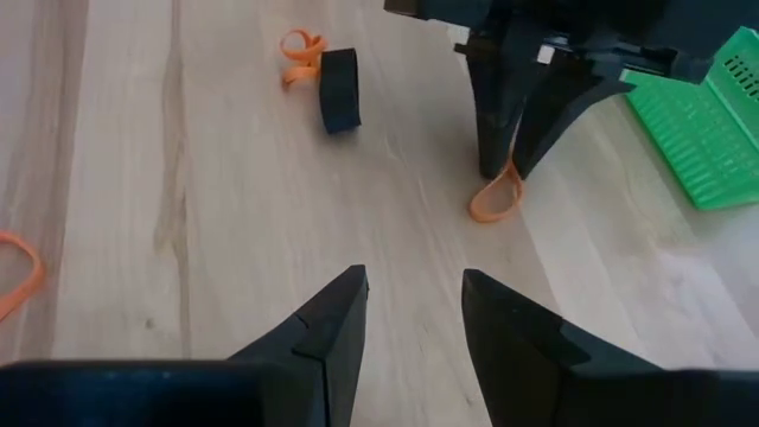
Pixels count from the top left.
How far laterally do the gripper fingers have to travel to be aligned with the orange strip at (30, 285)?
1. right: 14.9 centimetres
2. left: 14.9 centimetres
2.
side-to-side offset of the green basket at (700, 119) from fingertips
1. left: 21.5 centimetres
2. right: 21.5 centimetres
2.
please estimate depth for the green basket at (700, 119)
1. 13.0 centimetres
2. 115.3 centimetres
3. 27.0 centimetres
4. 55.8 centimetres
3.
Measured only along the gripper's pointing direction, how far away from the fingertips is the orange strip at (30, 285)?
1. 7.4 centimetres
2. 3.4 centimetres
2.
